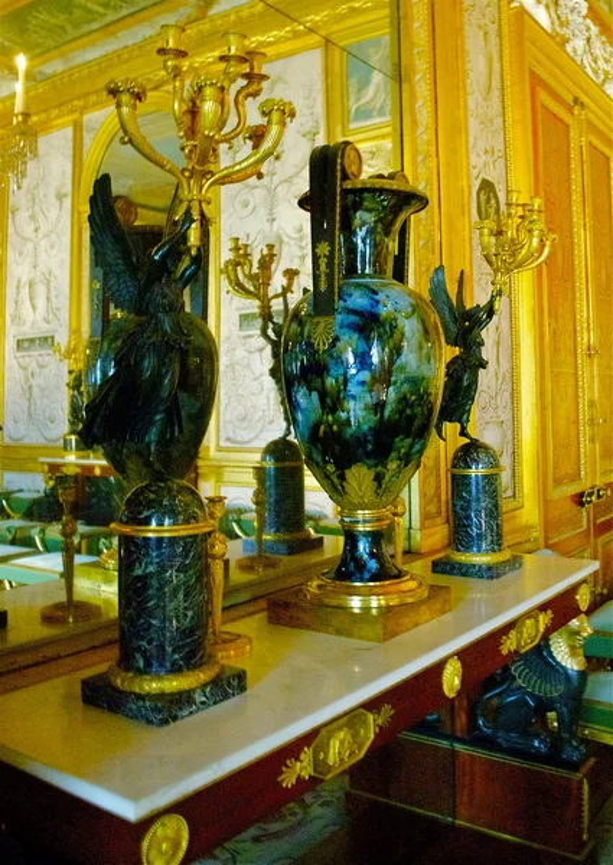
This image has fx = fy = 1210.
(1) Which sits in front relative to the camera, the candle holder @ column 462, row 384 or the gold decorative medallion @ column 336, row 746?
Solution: the gold decorative medallion
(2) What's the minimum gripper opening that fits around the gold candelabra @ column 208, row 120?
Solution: Probably around 26 centimetres.
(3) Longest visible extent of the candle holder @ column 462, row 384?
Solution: Best guess, 86 centimetres.
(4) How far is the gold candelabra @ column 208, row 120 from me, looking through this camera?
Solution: Maybe 186 centimetres.
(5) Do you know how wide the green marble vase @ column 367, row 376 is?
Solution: I'd say 28 centimetres.
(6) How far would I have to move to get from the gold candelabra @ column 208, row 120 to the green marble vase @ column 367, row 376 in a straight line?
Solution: Best guess: 52 centimetres.
